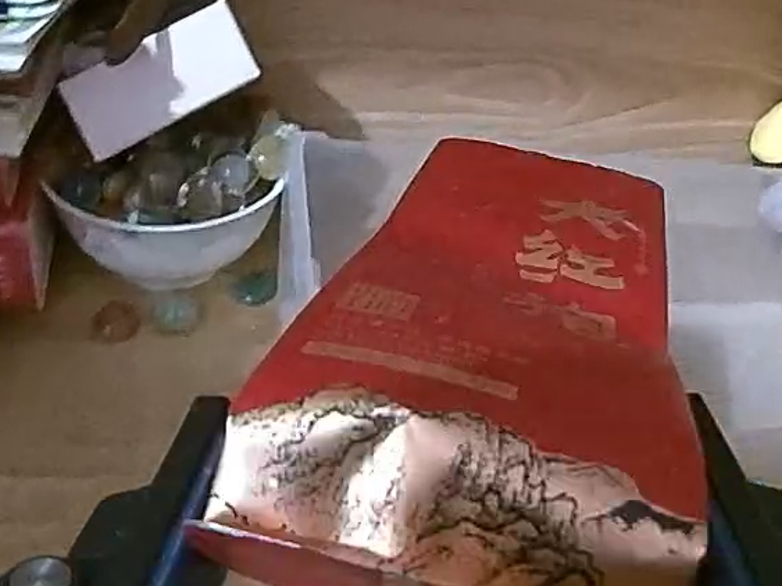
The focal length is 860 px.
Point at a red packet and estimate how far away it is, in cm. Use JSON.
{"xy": [463, 450], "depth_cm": 8.6}
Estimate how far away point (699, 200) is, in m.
0.37
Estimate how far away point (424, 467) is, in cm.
8.5
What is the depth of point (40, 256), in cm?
30.6
